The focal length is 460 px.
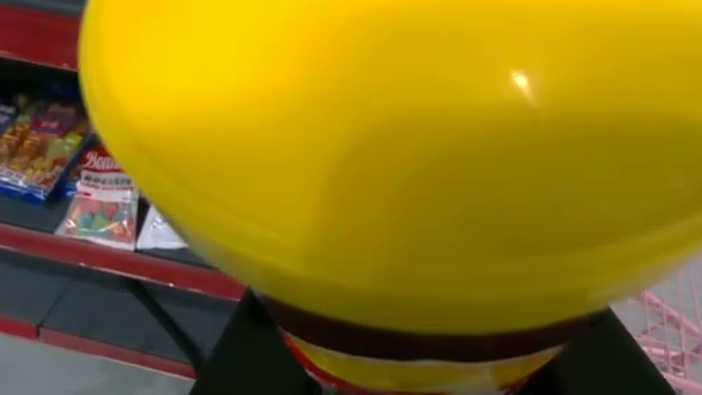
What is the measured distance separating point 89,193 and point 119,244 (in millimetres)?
99

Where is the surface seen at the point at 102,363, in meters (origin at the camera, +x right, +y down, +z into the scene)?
(-0.563, 0.376, 1.063)

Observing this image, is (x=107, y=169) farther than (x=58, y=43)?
Yes

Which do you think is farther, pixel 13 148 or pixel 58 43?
pixel 13 148

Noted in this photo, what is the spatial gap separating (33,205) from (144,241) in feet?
0.652

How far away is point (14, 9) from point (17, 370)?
0.998m

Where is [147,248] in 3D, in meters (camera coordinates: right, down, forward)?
(-0.308, 0.078, 0.711)

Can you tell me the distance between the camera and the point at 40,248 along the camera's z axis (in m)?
0.741

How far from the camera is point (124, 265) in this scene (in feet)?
2.371

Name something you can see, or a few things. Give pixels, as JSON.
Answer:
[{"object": "yellow lid", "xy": [456, 117]}]

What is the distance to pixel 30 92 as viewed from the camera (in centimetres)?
86.7

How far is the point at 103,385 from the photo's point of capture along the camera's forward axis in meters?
1.038

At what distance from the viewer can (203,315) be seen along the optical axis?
1.047 metres

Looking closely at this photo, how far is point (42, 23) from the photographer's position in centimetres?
37.2

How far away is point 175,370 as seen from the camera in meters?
1.017

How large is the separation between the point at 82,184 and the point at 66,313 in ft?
1.554

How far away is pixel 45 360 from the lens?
1.070 metres
